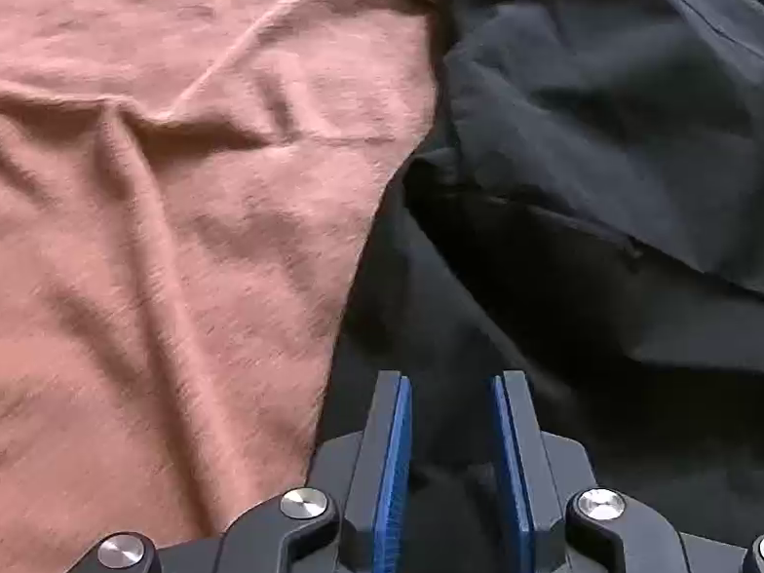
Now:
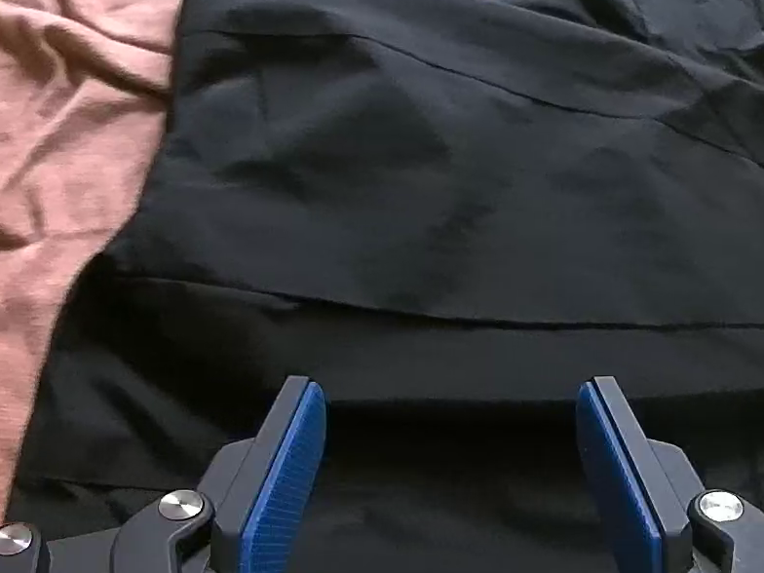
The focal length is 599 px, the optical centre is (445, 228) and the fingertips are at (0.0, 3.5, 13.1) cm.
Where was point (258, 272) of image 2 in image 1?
[605, 210]
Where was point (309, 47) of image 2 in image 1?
out of view
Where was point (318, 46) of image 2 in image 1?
out of view
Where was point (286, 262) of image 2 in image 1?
[627, 205]
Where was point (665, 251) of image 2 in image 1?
out of view
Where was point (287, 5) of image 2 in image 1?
out of view
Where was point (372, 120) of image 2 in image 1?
[687, 73]
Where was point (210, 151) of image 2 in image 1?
[516, 69]
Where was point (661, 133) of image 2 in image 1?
out of view
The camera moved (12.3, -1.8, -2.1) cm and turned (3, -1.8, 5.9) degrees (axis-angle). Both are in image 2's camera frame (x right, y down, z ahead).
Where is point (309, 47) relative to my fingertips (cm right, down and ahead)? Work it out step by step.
Match in image 1: out of view, so can't triangulate
Depth by eye ≈ 25.9 cm
Right of the camera ≈ -6.2 cm
Down from the camera ≈ -8.3 cm
Offset = (right, down, depth) - fingertips = (-6.2, -8.3, 25.9) - (0.0, 3.5, 13.1) = (-6.2, -11.8, 12.8) cm
Between the fingers? no
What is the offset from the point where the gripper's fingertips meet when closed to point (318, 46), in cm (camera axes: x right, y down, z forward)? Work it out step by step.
Match in image 1: out of view, so can't triangulate
Depth by eye ≈ 25.9 cm
Right of the camera ≈ -5.8 cm
Down from the camera ≈ -8.3 cm
Offset = (right, down, depth) - fingertips = (-5.8, -8.3, 25.9) - (0.0, 3.5, 13.1) = (-5.8, -11.8, 12.8) cm
Between the fingers? no
